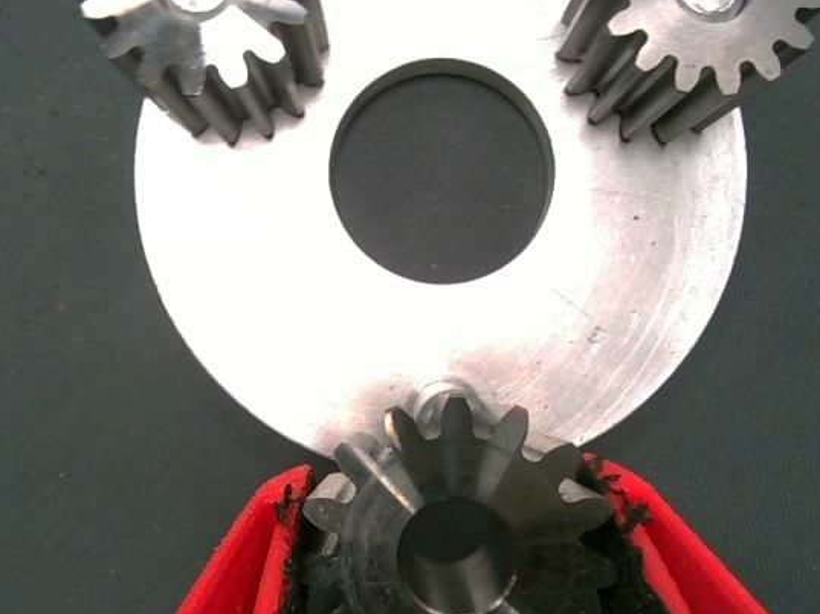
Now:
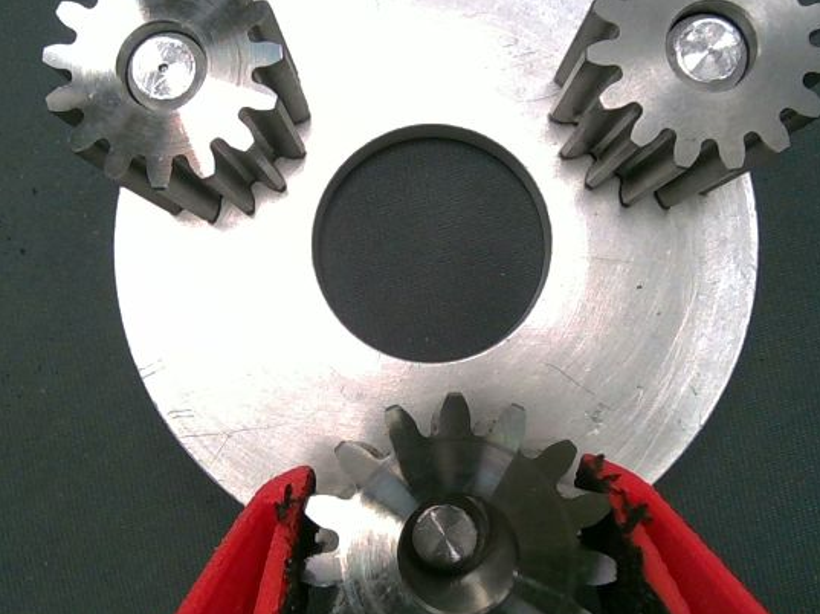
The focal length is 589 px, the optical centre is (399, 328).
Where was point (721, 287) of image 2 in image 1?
[711, 220]
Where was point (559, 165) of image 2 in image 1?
[564, 101]
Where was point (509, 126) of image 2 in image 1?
[518, 63]
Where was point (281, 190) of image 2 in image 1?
[300, 116]
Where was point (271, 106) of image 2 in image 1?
[300, 20]
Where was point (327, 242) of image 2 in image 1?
[342, 170]
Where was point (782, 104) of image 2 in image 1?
[776, 36]
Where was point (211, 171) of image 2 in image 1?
[243, 81]
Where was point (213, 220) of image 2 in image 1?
[233, 143]
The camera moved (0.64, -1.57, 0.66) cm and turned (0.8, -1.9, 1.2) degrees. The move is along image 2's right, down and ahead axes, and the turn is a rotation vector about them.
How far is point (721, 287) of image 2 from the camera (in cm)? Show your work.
In image 1: (711, 220)
Lens distortion: small
Without the rotation = (711, 220) rotated by (-0.8, 1.9, -1.2) degrees = (733, 220)
Shift in y = 220 - 287 = -67 px
Pixels from centre = 220 - 328 = -108 px
Depth = (focal length * move down - pixels from centre * move ahead) / shift = (589 * (-1.57) - (-108) * 0.66) / (-67) = (-924.73 - (-71.28)) / (-67) = -853.45 / (-67) = 12.7 cm
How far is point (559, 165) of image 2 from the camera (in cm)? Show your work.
In image 1: (564, 101)
Lens distortion: small
Without the rotation = (564, 101) rotated by (-0.8, 1.9, -1.2) degrees = (580, 105)
Shift in y = 105 - 165 = -60 px
Pixels from centre = 105 - 328 = -223 px
Depth = (focal length * move down - pixels from centre * move ahead) / shift = (589 * (-1.57) - (-223) * 0.66) / (-60) = (-924.73 - (-147.18)) / (-60) = -777.55 / (-60) = 13.0 cm
